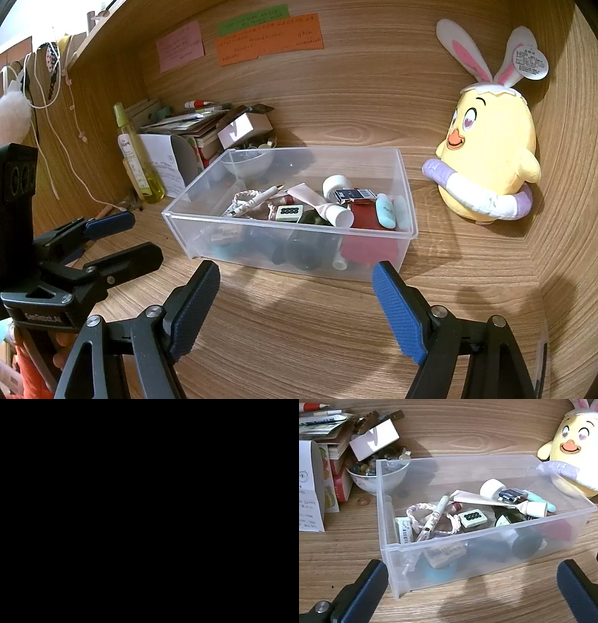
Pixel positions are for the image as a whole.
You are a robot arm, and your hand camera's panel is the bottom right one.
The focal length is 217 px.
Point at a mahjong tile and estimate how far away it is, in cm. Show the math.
Location: (472, 518)
Endpoints: (460, 522), (485, 514)
Apparent size = sqrt((485 - 460)**2 + (522 - 514)**2) = 26 px
Real size ~ 3.6 cm
Distance = focal length * real size / apparent size = 217 * 3.6 / 26 = 30.0 cm
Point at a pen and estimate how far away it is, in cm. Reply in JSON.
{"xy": [434, 515], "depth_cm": 25.8}
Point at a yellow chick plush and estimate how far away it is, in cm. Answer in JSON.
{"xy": [587, 458], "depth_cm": 33.7}
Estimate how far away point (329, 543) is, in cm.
23.2
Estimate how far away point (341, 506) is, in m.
0.295
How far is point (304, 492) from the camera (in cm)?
20.8
